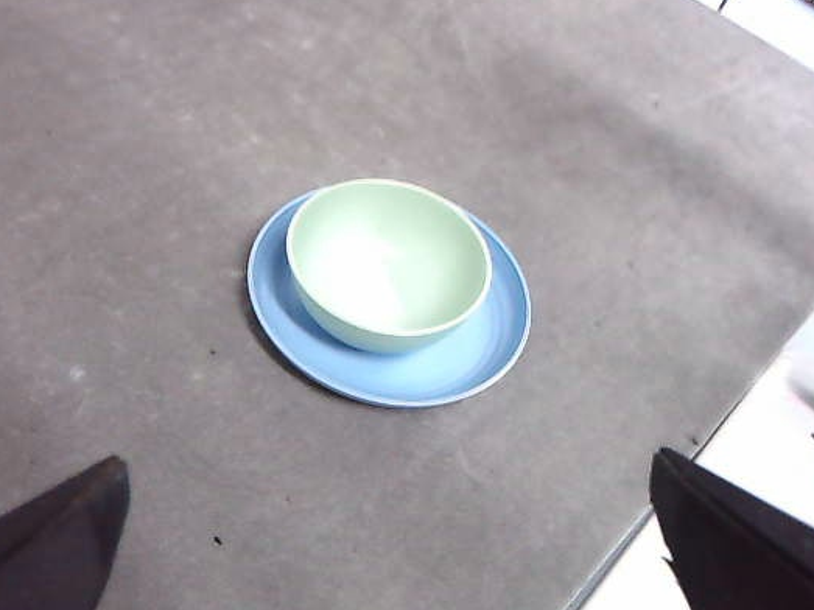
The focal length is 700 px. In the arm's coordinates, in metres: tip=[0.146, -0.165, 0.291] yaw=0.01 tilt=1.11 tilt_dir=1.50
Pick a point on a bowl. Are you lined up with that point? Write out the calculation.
Bowl: at (389, 262)
Going straight down, the gripper lands: below the image
Error right in the image ≈ 0.038 m
Error up in the image ≈ 0.315 m
Image right, in the arm's axes = (cos(yaw), sin(yaw)) = (cos(0.01), sin(0.01)) = (1.000, 0.010)
Image up, in the arm's axes = (-sin(yaw), cos(yaw)) = (-0.010, 1.000)
Move = error right × image right + error up × image up = 0.038 × (1.000, 0.010) + 0.315 × (-0.010, 1.000) = (0.035, 0.315) m
Goal = tip + move = (0.146, -0.165) + (0.035, 0.315) = (0.181, 0.150) m
Length of the move = √(0.035² + 0.315²) = 0.317 m
Lined up (within 0.02 m)? 0.317 ≥ 0.02, so no
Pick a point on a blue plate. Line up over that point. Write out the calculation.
Blue plate: at (455, 368)
Going straight down, the gripper lands: below the image
Error right in the image ≈ 0.085 m
Error up in the image ≈ 0.230 m
Image right, in the arm's axes = (cos(yaw), sin(yaw)) = (cos(0.01), sin(0.01)) = (1.000, 0.010)
Image up, in the arm's axes = (-sin(yaw), cos(yaw)) = (-0.010, 1.000)
Move = error right × image right + error up × image up = 0.085 × (1.000, 0.010) + 0.230 × (-0.010, 1.000) = (0.083, 0.231) m
Goal = tip + move = (0.146, -0.165) + (0.083, 0.231) = (0.229, 0.066) m
Length of the move = √(0.083² + 0.231²) = 0.245 m
Lined up to begin with (within 0.02 m)? 0.245 ≥ 0.02, so no
